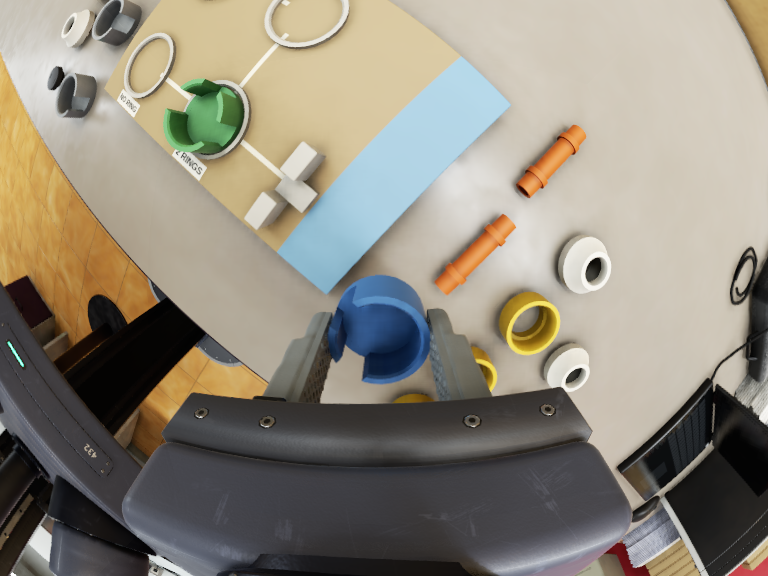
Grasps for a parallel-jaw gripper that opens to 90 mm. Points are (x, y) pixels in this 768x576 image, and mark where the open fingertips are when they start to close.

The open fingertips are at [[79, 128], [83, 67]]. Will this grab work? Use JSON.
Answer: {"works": true}

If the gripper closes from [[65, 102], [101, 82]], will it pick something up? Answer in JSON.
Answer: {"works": true}

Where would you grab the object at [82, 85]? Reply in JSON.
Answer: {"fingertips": [[73, 126], [90, 65]]}

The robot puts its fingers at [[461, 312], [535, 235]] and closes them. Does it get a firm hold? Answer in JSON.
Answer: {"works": false, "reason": "misses"}

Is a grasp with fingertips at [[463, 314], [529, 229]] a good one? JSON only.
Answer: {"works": false, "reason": "misses"}

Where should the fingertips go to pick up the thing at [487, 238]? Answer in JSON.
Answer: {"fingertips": [[457, 235], [487, 267]]}

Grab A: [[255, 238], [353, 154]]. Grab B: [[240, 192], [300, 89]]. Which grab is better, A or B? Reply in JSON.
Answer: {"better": "A", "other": "misses"}

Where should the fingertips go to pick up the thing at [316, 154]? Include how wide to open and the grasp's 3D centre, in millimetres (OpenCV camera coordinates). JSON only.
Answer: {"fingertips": [[269, 169], [324, 214]], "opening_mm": 49, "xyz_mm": [-57, -63, 184]}

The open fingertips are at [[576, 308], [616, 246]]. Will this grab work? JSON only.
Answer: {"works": false, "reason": "slips"}

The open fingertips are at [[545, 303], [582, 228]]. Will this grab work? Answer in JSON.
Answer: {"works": false, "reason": "blocked"}

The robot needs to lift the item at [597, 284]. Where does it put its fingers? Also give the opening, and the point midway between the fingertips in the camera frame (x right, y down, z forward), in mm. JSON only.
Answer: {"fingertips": [[560, 298], [593, 223]], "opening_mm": 72, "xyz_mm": [166, -23, 221]}

